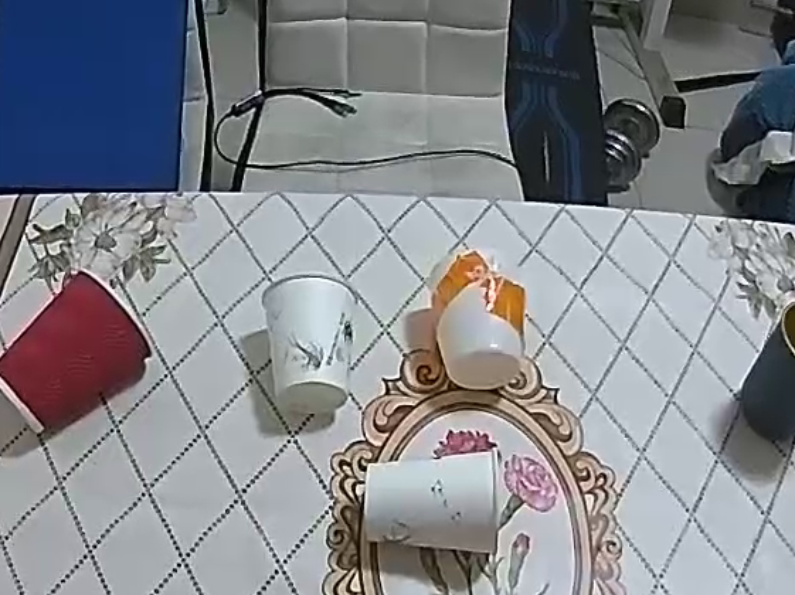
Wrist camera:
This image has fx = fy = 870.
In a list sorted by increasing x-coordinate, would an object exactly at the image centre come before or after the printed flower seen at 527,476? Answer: before
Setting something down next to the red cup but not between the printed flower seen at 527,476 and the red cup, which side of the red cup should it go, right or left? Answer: left
